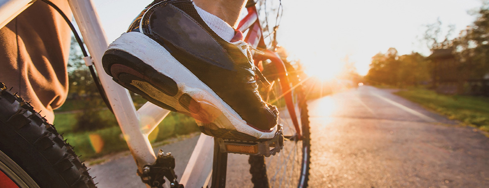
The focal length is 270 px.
- Now find how far the shoe sole at pixel (174, 86) is from the white midsole at pixel (186, 83). In m, please. Answer in a sentence.
- Measured point to point, the white midsole at pixel (186, 83) and the shoe sole at pixel (174, 86) are 0.016 m apart.
- Checking: how far is the white sock from my camera right now, in m? Answer in a sentence.
- Along the camera's viewing axis, the white sock is 0.397 m out.
- Need the farther of the red bicycle frame tube at pixel (268, 54) and the white midsole from the camera. Answer in a sentence.
- Measured from the camera, the farther of the red bicycle frame tube at pixel (268, 54) and the white midsole is the red bicycle frame tube.
- Between the red bicycle frame tube at pixel (268, 54) and the white sock at pixel (216, 24), what's the distance, in m? Answer in a sentence.
- Measured in 3D, the distance from the red bicycle frame tube at pixel (268, 54) to the white sock at pixel (216, 24) is 0.217 m.
- Tell me how far into the scene the shoe sole sits, measured from the camera. In m, please. Answer in a sentence.
- The range from the camera to the shoe sole is 0.340 m.
- Which one is more in the foreground, the spot at pixel (175, 23) or the spot at pixel (147, 158)? Answer in a sentence.
- Between the spot at pixel (175, 23) and the spot at pixel (147, 158), the one that comes first in depth is the spot at pixel (175, 23).
- Determine the distance from the spot at pixel (194, 52) to the spot at pixel (19, 73). In m, please. Answer in a sentence.
- The distance from the spot at pixel (194, 52) to the spot at pixel (19, 73) is 0.279 m.
- depth of the spot at pixel (19, 73)
In m, please. Answer in a sentence.
- The spot at pixel (19, 73) sits 0.409 m from the camera.
